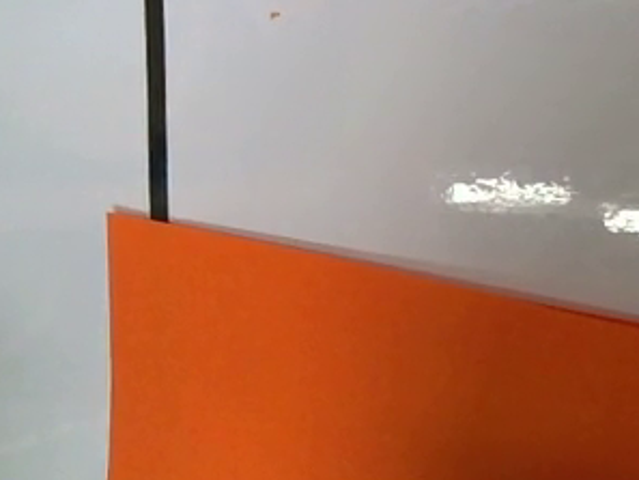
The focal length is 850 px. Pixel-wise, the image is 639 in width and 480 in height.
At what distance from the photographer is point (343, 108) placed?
0.333ft

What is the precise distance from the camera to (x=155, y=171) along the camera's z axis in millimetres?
125

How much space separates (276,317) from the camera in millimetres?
112

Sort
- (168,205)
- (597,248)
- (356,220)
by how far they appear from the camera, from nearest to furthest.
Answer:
1. (597,248)
2. (356,220)
3. (168,205)

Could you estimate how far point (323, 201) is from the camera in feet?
0.345

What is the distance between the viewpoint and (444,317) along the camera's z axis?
0.095 m

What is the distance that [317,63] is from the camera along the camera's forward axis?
0.339 ft

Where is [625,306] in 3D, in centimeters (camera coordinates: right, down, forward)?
(3.0, 0.7, 8.0)

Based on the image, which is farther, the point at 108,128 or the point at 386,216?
the point at 108,128

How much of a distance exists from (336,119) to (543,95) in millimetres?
27

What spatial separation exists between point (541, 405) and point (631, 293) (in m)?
0.016

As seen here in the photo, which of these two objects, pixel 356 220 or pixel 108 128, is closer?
pixel 356 220

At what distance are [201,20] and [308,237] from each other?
0.033 m

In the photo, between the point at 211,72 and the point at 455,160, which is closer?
the point at 455,160

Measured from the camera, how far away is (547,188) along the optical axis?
0.085 m

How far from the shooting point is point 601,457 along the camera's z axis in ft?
0.273

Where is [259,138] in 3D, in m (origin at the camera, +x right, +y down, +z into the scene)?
(-0.007, -0.013, 0.111)

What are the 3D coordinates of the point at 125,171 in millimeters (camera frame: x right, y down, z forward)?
(-27, -10, 129)

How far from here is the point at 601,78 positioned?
0.080 metres

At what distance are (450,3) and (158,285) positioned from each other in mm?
61

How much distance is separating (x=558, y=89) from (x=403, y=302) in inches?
1.21

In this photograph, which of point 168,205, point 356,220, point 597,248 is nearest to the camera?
point 597,248
